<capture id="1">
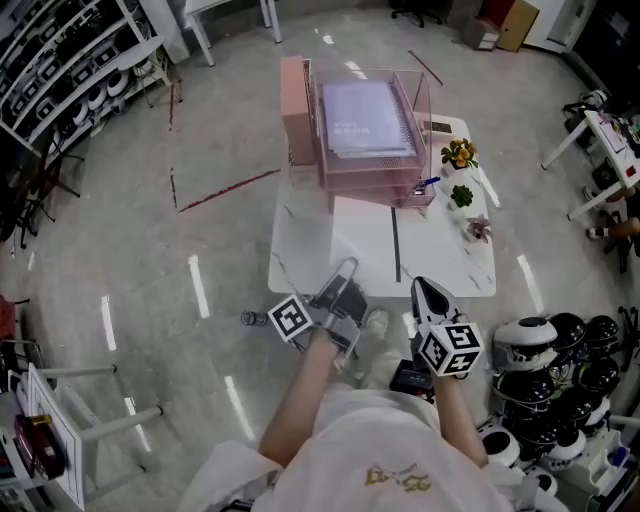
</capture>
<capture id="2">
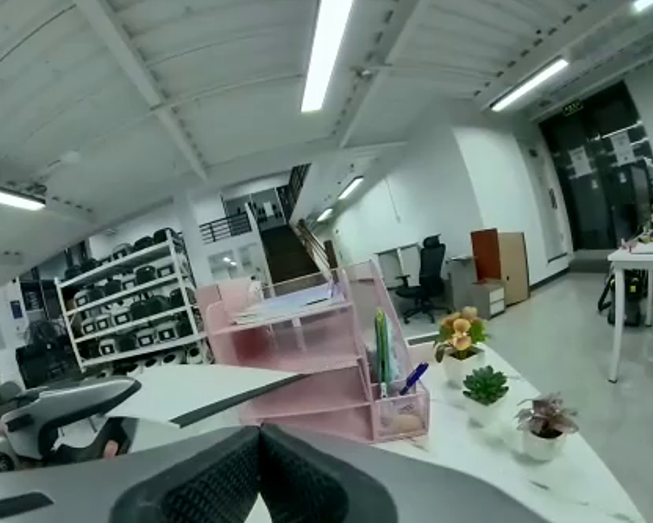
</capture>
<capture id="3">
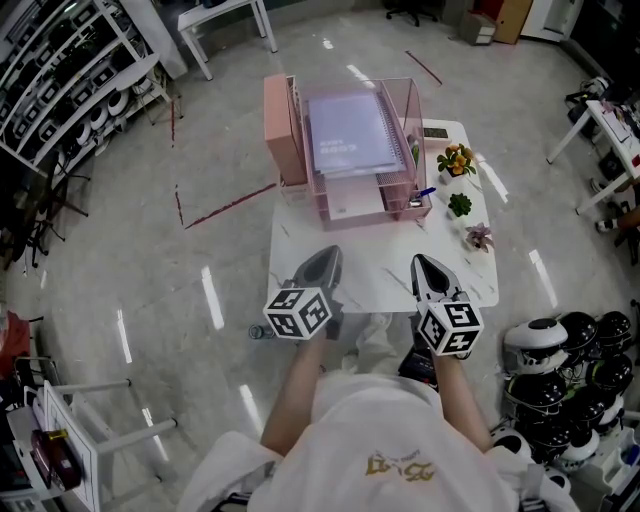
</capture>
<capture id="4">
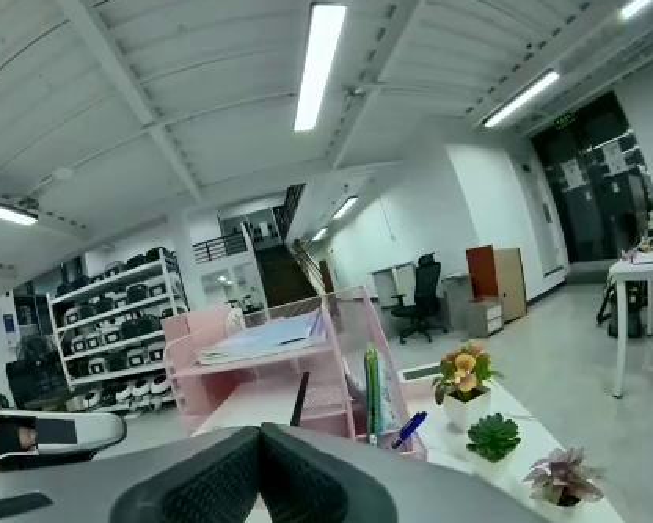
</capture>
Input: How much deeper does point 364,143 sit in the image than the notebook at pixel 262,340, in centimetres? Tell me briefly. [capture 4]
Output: Just about 303 cm.
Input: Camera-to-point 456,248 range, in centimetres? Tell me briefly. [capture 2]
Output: About 342 cm from the camera.
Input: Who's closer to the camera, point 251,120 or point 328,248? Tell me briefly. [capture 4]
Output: Point 251,120.
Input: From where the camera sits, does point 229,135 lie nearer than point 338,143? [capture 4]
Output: Yes
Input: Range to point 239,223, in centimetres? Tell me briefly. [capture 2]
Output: Estimated at 479 cm.
